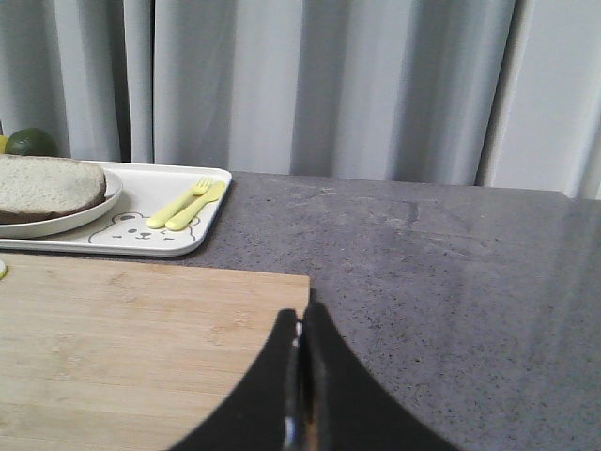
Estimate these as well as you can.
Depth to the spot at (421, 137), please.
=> 74.2 centimeters.
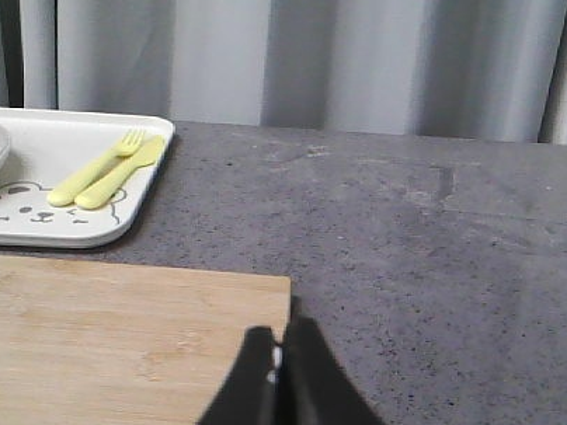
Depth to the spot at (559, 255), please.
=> 51.9 centimeters.
